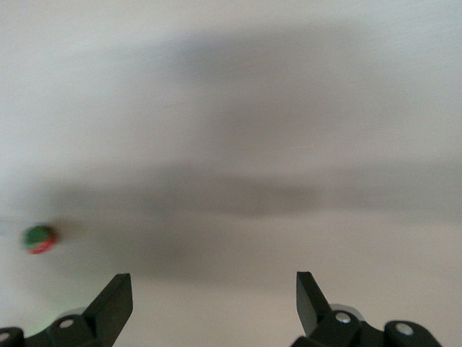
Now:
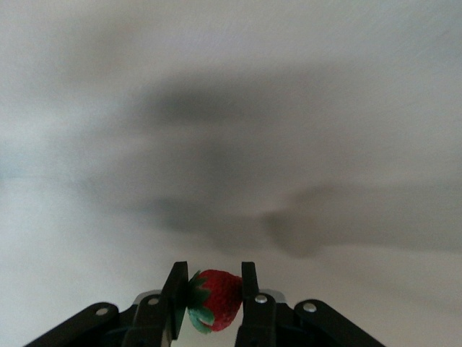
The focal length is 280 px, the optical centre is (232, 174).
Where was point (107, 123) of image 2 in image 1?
out of view
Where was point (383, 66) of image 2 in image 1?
[75, 199]
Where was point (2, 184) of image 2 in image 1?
out of view
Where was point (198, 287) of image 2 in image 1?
moved
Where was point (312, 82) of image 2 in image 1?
[52, 198]
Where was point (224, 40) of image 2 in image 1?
[11, 171]
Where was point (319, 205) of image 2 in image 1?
[72, 251]
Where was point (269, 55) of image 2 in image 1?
[31, 182]
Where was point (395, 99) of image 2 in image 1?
[83, 212]
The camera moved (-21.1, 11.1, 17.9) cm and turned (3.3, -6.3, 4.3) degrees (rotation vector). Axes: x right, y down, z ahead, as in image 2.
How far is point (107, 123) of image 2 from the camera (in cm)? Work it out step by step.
Same point in image 1: out of view, so can't triangulate
Depth by eye ≈ 22.0 cm
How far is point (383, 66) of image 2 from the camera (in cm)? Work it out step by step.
Same point in image 1: (75, 199)
Lens distortion: small
Without the rotation = (75, 199) rotated by (-3.3, 6.3, -4.3) degrees = (115, 224)
Shift in x = 115 - 383 = -268 px
Pixels from centre = 115 - 232 = -117 px
Depth = (focal length × move right - pixels from centre × move ahead) / shift = (280 × (-21.1) - (-117) × 17.9) / (-268) = (-5908 - (-2094.3)) / (-268) = -3813.7 / (-268) = 14.2 cm
